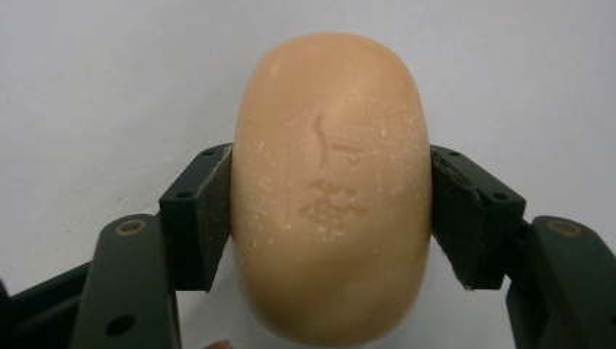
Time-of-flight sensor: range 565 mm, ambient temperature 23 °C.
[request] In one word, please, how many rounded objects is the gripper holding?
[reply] One
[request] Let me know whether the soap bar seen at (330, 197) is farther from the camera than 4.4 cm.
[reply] yes
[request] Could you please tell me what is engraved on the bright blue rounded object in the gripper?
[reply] It's tan-orange, not blue; character-like marks.
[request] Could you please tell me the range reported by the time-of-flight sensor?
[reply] The time-of-flight sensor reports a range of 565 mm.
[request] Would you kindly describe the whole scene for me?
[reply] A smooth, rounded tan-orange object that looks like a bar of soap is held between two dark gripper fingers. Its surface has engraved character-like marks and small pale specks. The background is a plain, light grey surface.
